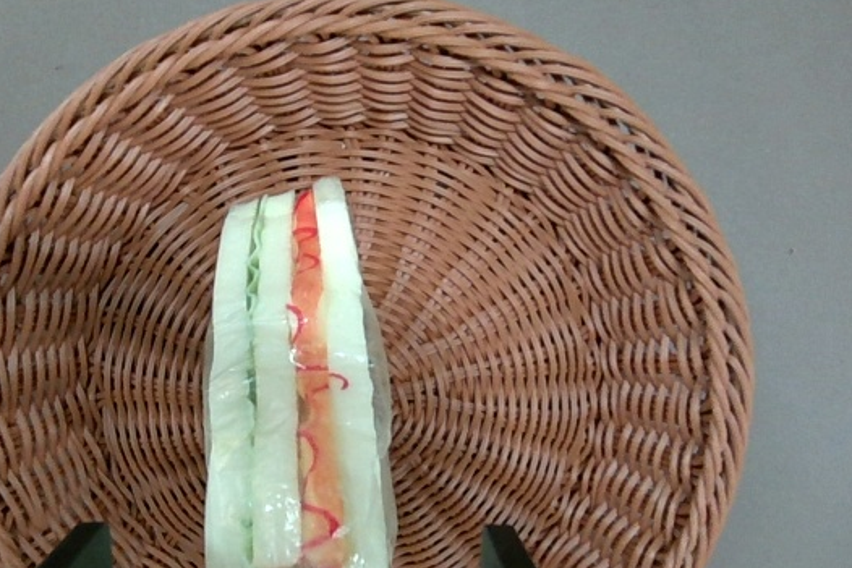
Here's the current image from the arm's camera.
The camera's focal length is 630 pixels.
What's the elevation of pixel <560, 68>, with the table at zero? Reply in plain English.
It's 0.057 meters up.
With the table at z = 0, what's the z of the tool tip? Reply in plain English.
The tips are 0.122 meters up.
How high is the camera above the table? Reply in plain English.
It's 0.274 meters up.
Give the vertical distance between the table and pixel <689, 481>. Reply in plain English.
It's 0.053 meters up.
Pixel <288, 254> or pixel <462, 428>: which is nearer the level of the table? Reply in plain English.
It's pixel <462, 428>.
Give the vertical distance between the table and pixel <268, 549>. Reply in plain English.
It's 0.125 meters up.
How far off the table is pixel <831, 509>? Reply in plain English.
It's 0.000 meters up.
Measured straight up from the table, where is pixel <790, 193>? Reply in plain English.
It's 0.000 meters up.
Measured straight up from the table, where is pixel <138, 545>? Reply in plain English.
Its height is 0.017 meters.
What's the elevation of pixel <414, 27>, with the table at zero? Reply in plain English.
Its height is 0.056 meters.
